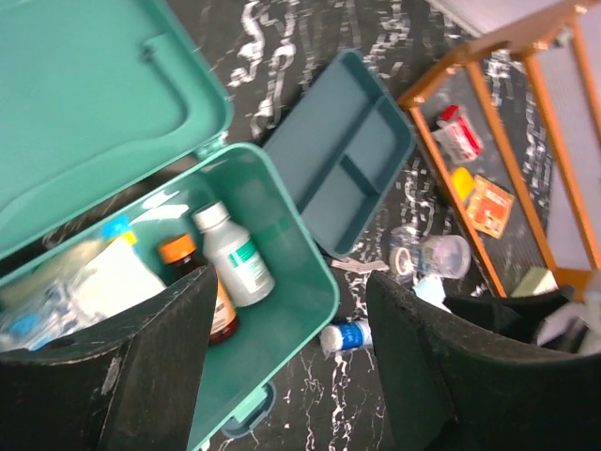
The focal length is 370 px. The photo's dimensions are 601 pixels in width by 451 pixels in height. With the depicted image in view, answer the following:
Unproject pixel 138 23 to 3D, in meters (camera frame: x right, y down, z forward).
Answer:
(-0.109, -0.144, 0.256)

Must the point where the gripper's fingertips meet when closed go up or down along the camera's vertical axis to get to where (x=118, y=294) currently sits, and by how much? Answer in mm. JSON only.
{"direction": "down", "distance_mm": 30}

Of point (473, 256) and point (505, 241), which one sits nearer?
point (473, 256)

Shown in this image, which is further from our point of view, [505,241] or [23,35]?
[505,241]

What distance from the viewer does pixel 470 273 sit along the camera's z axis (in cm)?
61.1

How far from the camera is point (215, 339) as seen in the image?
327mm

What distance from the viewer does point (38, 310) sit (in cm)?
24.7

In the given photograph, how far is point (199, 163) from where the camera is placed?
0.775ft

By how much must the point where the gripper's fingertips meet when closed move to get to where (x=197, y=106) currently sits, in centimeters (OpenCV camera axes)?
(-6.5, -10.4, 10.7)

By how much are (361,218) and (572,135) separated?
0.313 m

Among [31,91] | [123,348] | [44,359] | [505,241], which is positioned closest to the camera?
[44,359]

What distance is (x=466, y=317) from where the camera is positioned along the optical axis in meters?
0.396

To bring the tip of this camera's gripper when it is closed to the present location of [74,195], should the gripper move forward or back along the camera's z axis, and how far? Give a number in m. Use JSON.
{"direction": "forward", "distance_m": 0.062}

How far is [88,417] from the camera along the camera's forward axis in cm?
6.2

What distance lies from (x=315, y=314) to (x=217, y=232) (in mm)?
114

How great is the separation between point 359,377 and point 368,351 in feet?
0.113

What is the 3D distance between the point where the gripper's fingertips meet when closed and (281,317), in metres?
0.188

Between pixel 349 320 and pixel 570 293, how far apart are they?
236mm

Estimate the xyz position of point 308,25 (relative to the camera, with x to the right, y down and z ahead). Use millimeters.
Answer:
(17, -238, 431)

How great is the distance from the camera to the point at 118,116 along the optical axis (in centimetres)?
24.5

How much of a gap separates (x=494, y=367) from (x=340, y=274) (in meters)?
0.410

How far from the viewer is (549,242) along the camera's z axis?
748 mm

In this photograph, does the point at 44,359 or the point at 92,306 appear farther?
the point at 92,306

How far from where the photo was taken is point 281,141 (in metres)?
0.407

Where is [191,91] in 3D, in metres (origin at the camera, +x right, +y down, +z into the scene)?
(-0.072, -0.096, 0.257)

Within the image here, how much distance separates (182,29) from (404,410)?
376mm

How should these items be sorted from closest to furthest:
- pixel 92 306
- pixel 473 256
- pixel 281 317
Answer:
pixel 92 306 → pixel 281 317 → pixel 473 256
